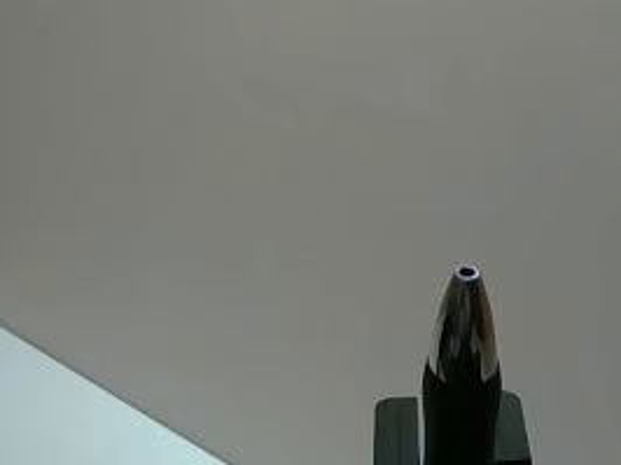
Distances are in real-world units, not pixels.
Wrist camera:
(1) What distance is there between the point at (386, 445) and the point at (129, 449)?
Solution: 20.8 inches
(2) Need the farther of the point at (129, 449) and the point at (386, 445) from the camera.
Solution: the point at (129, 449)
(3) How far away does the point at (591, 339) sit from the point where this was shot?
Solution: 18.3 inches
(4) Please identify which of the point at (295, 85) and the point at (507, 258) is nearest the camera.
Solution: the point at (507, 258)
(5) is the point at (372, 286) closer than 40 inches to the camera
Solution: yes
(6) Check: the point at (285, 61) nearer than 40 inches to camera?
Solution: yes
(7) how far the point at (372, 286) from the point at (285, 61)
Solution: 6.1 inches
